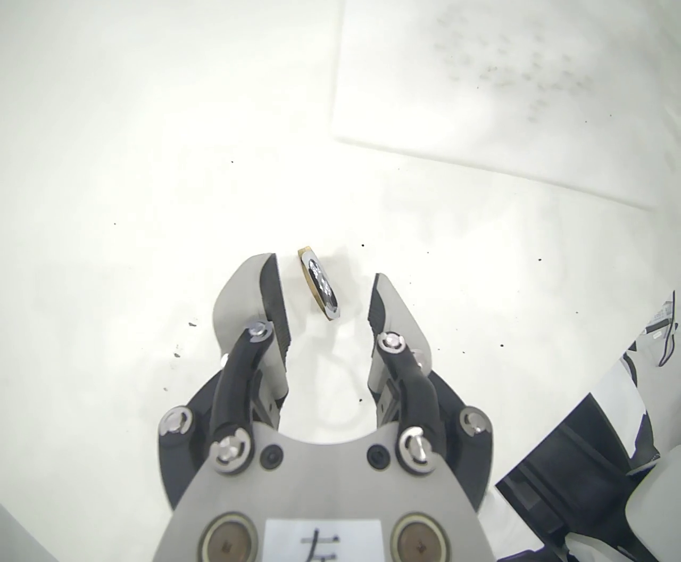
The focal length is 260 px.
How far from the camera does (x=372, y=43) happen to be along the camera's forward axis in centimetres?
17.0

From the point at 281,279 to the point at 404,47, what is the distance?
0.19 metres

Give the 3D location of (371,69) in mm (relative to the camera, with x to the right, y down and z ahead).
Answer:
(28, -149, 171)

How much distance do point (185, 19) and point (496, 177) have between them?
0.25m

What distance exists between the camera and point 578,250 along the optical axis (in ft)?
0.65

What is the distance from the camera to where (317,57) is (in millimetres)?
168

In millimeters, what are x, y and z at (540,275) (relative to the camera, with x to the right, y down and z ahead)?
(167, -6, 196)

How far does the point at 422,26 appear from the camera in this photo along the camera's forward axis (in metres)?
0.17

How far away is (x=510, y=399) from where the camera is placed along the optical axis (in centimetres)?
20.1

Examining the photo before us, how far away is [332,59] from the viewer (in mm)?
169

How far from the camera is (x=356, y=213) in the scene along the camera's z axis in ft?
0.58

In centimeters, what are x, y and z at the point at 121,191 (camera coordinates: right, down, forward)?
(-13.9, -6.1, 16.2)

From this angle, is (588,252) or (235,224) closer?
(235,224)

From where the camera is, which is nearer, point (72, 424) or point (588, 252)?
point (72, 424)

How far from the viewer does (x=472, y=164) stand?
0.600 feet

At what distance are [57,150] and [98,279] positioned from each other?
3.63 inches

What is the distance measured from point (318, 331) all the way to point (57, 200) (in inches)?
7.83

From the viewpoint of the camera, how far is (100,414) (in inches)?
6.58

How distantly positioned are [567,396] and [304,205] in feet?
0.90

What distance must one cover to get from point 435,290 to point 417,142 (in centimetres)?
10.7

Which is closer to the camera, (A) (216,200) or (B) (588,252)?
(A) (216,200)
